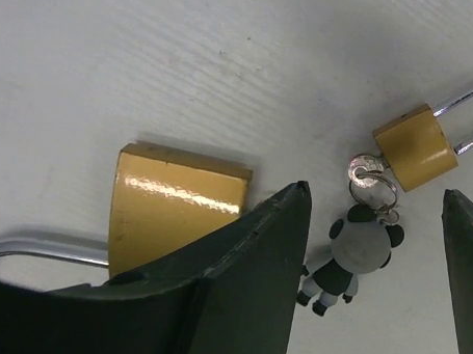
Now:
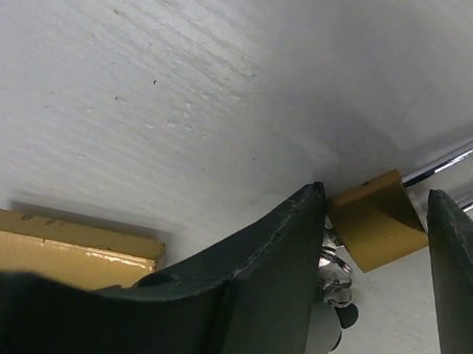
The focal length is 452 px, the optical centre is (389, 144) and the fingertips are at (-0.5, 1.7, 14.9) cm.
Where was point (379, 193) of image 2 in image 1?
[415, 123]
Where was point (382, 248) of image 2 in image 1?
[418, 170]
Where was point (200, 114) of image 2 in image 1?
[280, 63]
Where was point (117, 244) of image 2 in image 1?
[219, 168]
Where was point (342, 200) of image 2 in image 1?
[386, 129]
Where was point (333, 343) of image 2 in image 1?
[382, 260]
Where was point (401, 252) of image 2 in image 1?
[435, 172]
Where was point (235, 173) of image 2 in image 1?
[306, 112]
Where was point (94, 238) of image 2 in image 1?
[201, 162]
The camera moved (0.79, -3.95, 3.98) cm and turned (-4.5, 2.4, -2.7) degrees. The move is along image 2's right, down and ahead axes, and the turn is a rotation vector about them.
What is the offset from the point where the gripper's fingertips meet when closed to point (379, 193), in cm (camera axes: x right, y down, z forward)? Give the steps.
Match in image 1: (415, 123)
Lens distortion: small
With the camera's turn undone = (415, 123) rotated by (4.5, -2.4, 2.7) degrees = (398, 88)
Disparity in y = 88 - 193 = -105 px
Pixels from centre = 88 - 144 = -56 px
Depth = (focal length × move down - pixels from centre × move ahead) / disparity = (452 × (-3.95) - (-56) × 3.98) / (-105) = (-1785.4 - (-222.88)) / (-105) = -1562.52 / (-105) = 14.9 cm
Right of the camera = (x - centre x) × depth / focal length = (379 - 389) × 14.9 / 452 = -0.3 cm
Down from the camera = (y - centre y) × depth / focal length = (193 - 144) × 14.9 / 452 = 1.6 cm
From the fingertips = (right, down, depth) - fingertips = (-0.3, 1.6, 14.9) - (-0.5, 1.7, 14.9) = (0.2, -0.1, 0.0) cm
Between the fingers? yes
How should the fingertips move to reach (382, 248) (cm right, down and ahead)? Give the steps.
Match in image 1: (418, 170)
Lens distortion: small
With the camera's turn undone = (418, 170) rotated by (4.5, -2.4, 2.7) degrees = (399, 135)
Disparity in y = 135 - 248 = -113 px
Pixels from centre = 135 - 144 = -9 px
Depth = (focal length × move down - pixels from centre × move ahead) / disparity = (452 × (-3.95) - (-9) × 3.98) / (-113) = (-1785.4 - (-35.82)) / (-113) = -1749.58 / (-113) = 15.5 cm
Right of the camera = (x - centre x) × depth / focal length = (382 - 389) × 15.5 / 452 = -0.2 cm
Down from the camera = (y - centre y) × depth / focal length = (248 - 144) × 15.5 / 452 = 3.6 cm
From the fingertips = (right, down, depth) - fingertips = (-0.2, 3.6, 15.5) - (-0.5, 1.7, 14.9) = (0.3, 1.9, 0.6) cm
Between the fingers? maybe
